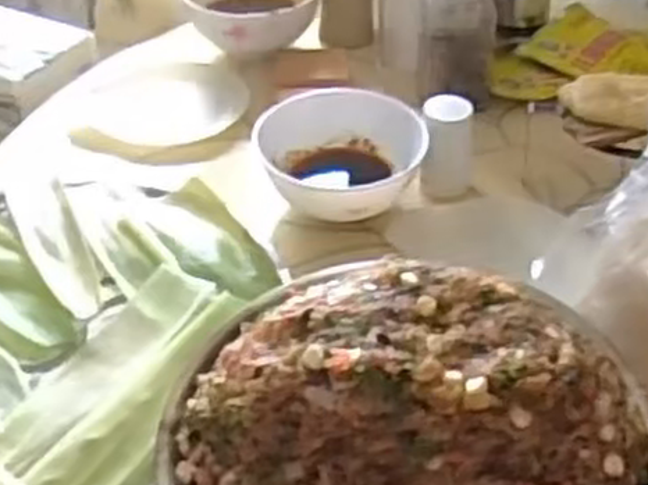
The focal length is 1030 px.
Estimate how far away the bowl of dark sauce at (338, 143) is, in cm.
67.1
